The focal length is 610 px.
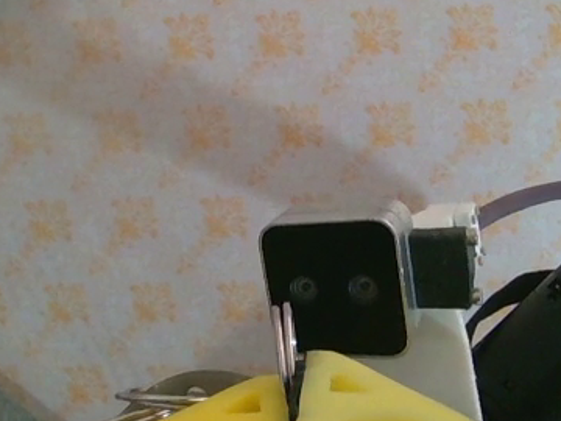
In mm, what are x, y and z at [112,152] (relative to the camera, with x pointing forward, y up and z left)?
(639, 61, 175)

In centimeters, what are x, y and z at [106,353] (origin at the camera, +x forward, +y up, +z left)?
(68.9, -15.6, 19.1)

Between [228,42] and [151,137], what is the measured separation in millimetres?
126

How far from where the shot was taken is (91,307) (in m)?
0.679

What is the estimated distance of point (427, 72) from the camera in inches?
23.72

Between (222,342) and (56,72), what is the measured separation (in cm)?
33.4

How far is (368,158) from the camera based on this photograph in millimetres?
626

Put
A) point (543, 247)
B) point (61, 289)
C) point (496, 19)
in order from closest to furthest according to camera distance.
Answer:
point (496, 19) < point (543, 247) < point (61, 289)

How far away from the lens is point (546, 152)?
2.011 feet

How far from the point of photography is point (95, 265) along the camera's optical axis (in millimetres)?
668

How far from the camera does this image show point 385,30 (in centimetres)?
59.6

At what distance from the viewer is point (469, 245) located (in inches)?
7.07

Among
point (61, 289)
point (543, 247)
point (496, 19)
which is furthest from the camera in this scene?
point (61, 289)

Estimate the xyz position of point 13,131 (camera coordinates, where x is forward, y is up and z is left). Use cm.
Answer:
(64.0, 8.3, 28.1)

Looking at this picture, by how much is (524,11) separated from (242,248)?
371 millimetres

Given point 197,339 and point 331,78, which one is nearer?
point 331,78

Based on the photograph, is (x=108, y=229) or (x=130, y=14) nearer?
(x=130, y=14)

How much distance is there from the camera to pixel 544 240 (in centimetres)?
63.4

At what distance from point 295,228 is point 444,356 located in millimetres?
57

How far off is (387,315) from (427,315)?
0.013m

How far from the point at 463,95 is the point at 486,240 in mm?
153

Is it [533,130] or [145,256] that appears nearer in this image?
[533,130]

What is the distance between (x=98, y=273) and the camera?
670 mm
